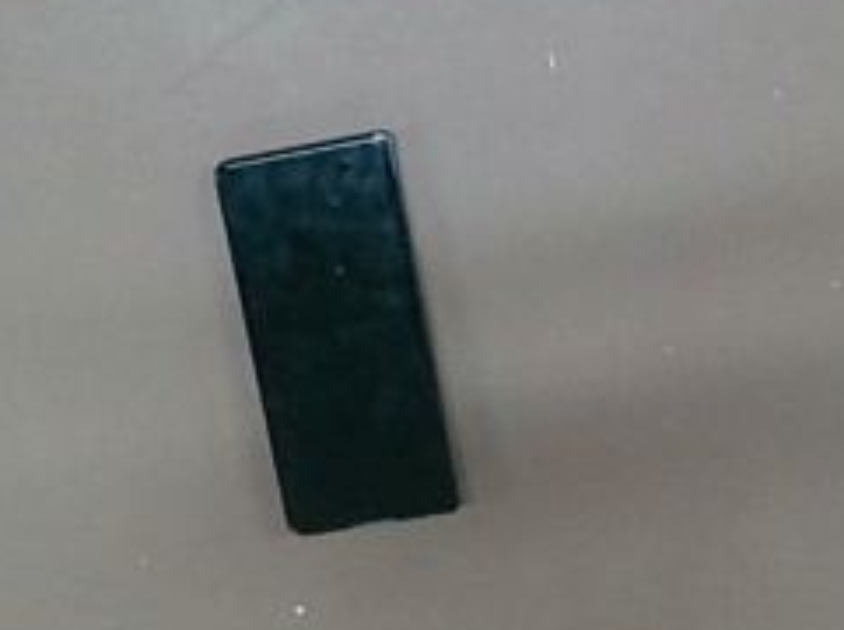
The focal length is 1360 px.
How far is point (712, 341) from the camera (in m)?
0.552
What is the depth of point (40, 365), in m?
0.562
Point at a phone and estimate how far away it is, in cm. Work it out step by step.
Position in the image: (316, 215)
Endpoints: (302, 149), (373, 520)
Span in pixels = sqrt((373 - 302)^2 + (520 - 149)^2) = 378 px
Real span: about 15.6 cm
Distance = focal length * real span / span in pixels = 1360 * 15.6 / 378 = 56.1 cm
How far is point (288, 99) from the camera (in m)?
0.543
